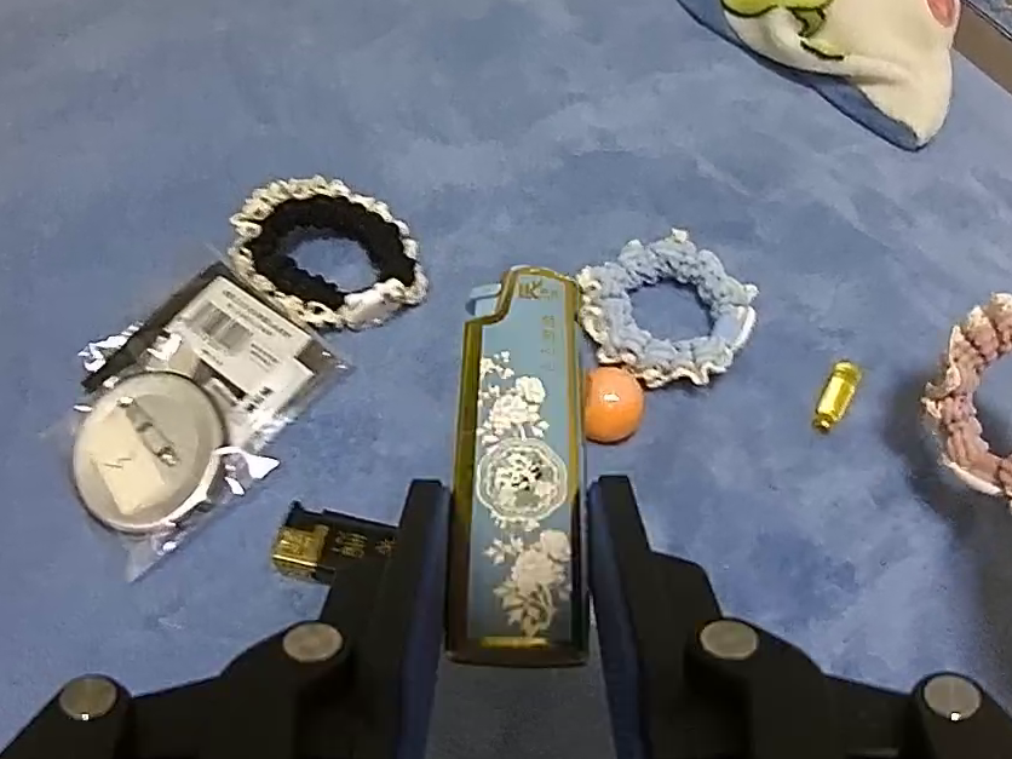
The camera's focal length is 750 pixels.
Suppose a robot drags the black scrunchie near (329, 266) a little to the right. Relative to the image, is that away from the centre or toward the centre? Answer: toward the centre
Would light from a torch held at the black scrunchie near (329, 266) have to travel left or right across the picture to reach the orange ball? Answer: right
To crop this photo so the small gold capsule near (834, 396) is cut out but the bagged round badge stays in, which side should be trimmed: right or left? Answer: right
If my eyes are on the black lighter near (329, 545) and I'm where the camera is, should I glance left or right to spot the blue floral lighter near (519, 466)? Answer: right
Is it true that the bagged round badge is anywhere but the left half of the image? Answer: no
Assuming the blue floral lighter near (519, 466) and the bagged round badge were identical in real size, which would cover fewer pixels, the bagged round badge or the blue floral lighter near (519, 466)? Answer: the bagged round badge
